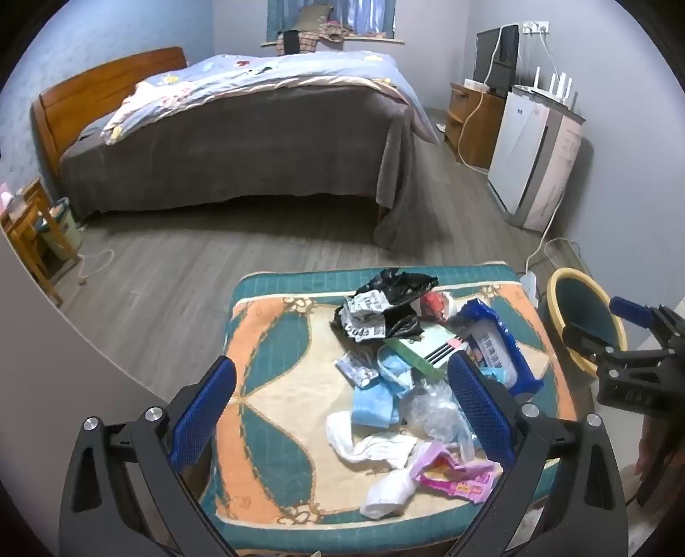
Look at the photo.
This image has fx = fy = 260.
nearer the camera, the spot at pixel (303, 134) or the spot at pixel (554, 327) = spot at pixel (554, 327)
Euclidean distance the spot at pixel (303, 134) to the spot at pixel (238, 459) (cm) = 77.4
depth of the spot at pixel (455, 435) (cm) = 24.5
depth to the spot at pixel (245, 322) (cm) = 37.4
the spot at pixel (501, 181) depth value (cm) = 104.0
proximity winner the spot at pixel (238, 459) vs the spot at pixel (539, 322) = spot at pixel (238, 459)
